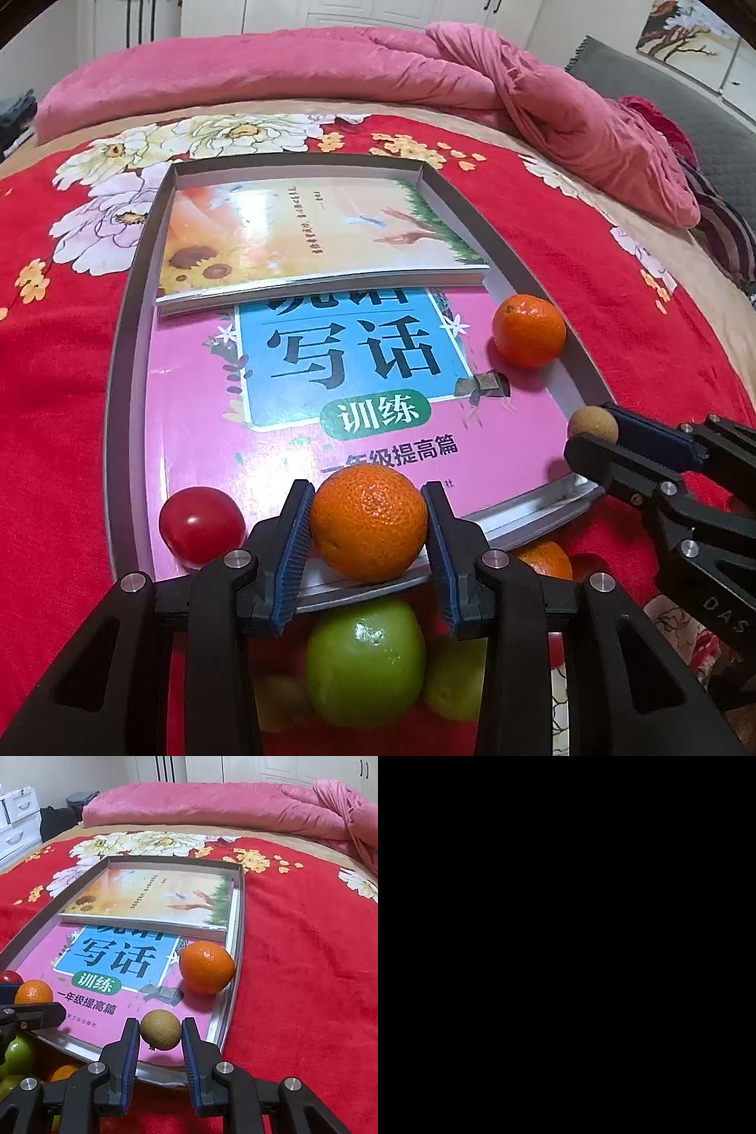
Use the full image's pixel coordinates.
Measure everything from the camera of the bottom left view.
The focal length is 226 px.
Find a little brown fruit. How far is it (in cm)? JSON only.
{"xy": [161, 1029], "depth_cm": 11.5}
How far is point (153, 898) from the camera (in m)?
0.275
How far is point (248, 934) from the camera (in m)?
0.225
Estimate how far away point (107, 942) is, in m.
0.236
